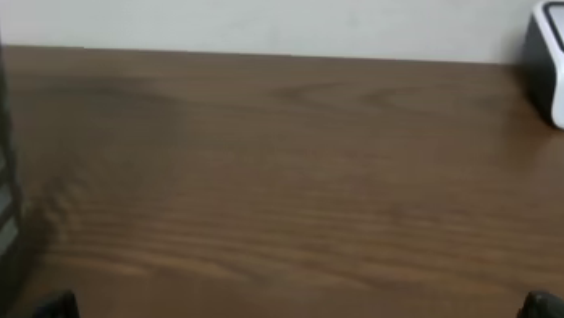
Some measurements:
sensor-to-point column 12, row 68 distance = 0.587m.
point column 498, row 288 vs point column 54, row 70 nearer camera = Point column 498, row 288.
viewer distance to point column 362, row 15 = 0.591m.
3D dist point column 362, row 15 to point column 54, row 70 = 0.351m.
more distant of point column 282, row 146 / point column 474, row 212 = Point column 282, row 146.
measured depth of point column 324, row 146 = 0.456m.
